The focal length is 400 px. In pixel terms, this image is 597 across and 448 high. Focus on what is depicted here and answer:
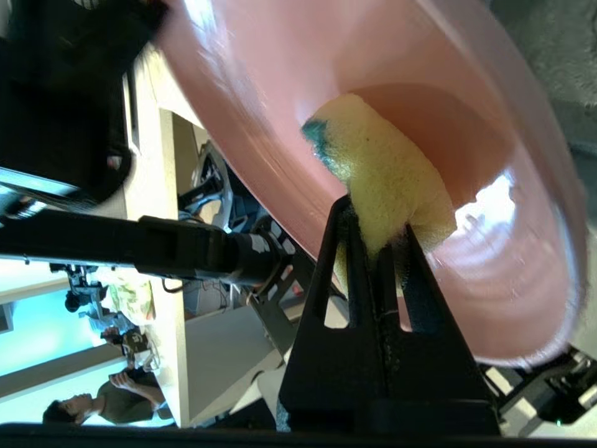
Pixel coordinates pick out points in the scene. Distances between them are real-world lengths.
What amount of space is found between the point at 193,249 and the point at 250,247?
98 mm

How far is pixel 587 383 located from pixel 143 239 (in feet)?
3.58

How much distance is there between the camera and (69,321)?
5.13 metres

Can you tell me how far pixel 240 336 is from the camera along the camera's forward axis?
228.1 cm

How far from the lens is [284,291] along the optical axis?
2.234 ft

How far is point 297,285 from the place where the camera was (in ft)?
2.17

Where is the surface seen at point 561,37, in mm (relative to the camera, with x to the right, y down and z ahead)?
(318, -226, 457)

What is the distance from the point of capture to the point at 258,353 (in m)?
2.16

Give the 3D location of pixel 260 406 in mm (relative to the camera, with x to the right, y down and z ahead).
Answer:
(-33, 158, 349)

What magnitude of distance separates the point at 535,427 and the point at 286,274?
847mm

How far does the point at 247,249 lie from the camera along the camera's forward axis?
64.9cm

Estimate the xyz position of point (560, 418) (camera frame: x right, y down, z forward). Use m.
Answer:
(0.669, 0.497, 0.964)

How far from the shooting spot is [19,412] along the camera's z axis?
344.9 centimetres

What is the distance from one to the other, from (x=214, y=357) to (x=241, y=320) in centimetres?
34.8

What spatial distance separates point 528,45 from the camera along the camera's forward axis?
488 millimetres

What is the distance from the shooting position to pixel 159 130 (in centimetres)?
118.5

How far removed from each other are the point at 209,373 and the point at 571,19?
1.96m
